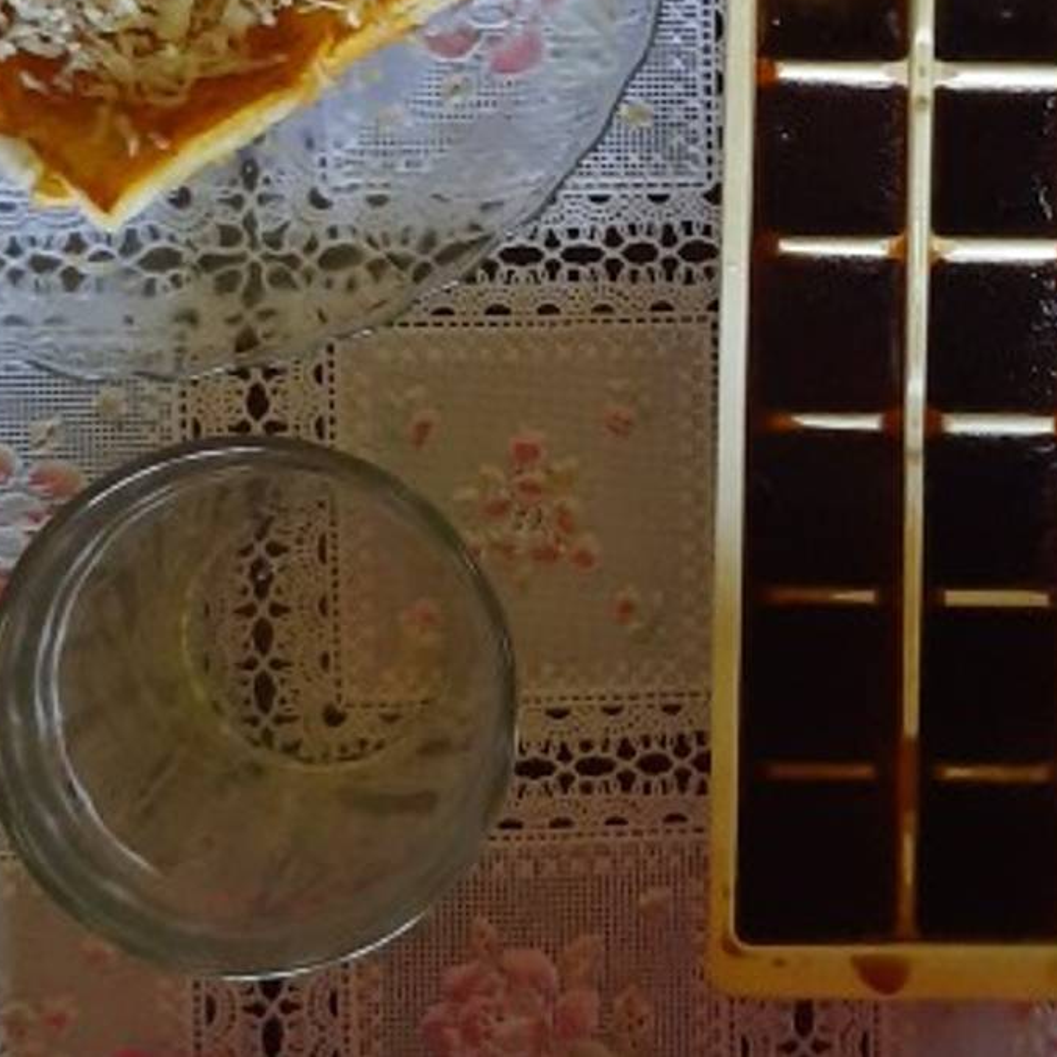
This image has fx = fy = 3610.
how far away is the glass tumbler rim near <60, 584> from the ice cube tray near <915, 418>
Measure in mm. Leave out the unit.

161

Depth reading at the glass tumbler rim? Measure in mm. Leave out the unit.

663

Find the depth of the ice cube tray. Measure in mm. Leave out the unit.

674

